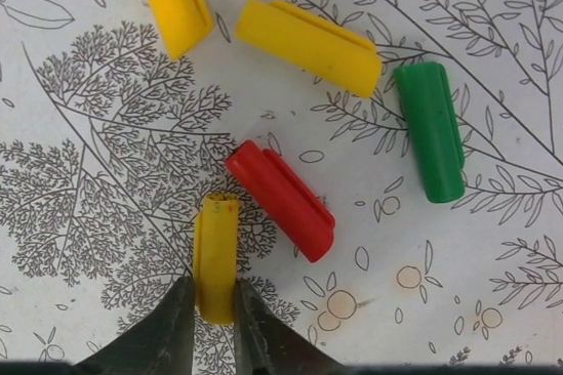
The camera is separated from the red cap at 280,200 by 13.4 centimeters.
The camera is separated from the yellow cap at 216,251 by 13.8 centimeters.
The camera is separated from the green cap at 430,131 by 12.6 centimeters.
The longest measurement of the red cap at 280,200 is around 4.2 centimeters.
The distance of the green cap at 430,131 from the yellow cap at 216,251 is about 7.1 centimeters.
Width-wise, the red cap at 280,200 comes in at 1.5 centimeters.
